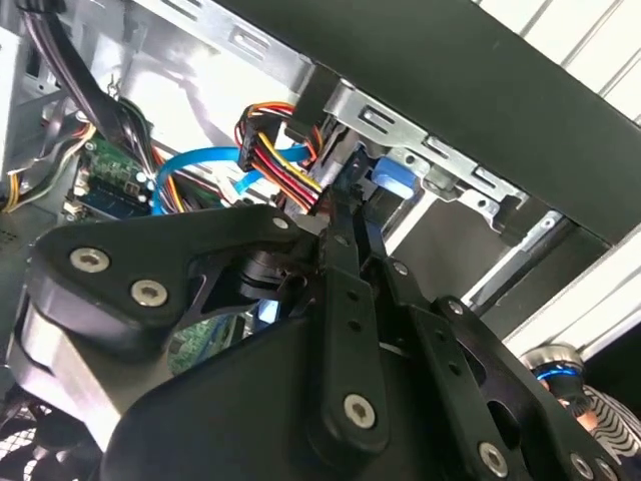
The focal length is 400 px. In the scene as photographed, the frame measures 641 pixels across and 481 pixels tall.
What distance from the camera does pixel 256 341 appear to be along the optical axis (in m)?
0.079

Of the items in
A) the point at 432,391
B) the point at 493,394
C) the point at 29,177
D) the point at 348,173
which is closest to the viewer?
the point at 432,391

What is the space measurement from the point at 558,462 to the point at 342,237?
0.077 m

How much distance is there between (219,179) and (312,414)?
0.218m

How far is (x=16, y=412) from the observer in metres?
0.332

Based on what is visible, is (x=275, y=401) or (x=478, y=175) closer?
(x=275, y=401)

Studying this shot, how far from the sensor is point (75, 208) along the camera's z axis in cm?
31.0

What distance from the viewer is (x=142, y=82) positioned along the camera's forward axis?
11.46 inches

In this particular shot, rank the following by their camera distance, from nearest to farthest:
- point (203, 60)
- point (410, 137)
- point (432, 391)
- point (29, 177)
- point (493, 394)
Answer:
point (432, 391) → point (493, 394) → point (410, 137) → point (203, 60) → point (29, 177)

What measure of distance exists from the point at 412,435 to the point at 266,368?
1.20 inches

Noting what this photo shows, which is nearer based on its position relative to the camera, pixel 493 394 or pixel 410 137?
pixel 493 394

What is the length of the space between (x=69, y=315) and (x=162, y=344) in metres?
0.016

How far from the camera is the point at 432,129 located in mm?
128

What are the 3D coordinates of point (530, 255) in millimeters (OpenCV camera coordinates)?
(85, 7, 159)

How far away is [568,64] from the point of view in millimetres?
280

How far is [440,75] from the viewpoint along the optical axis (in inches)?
4.70

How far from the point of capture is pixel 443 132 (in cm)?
12.9

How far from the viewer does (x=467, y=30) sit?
0.113 meters

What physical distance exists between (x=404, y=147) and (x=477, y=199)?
0.039 metres

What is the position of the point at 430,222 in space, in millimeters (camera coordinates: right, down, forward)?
(78, -10, 279)

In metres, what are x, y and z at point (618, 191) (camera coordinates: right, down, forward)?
(0.105, -0.016, 0.138)

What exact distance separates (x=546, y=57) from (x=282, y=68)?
0.079 meters

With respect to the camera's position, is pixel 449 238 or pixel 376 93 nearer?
pixel 376 93
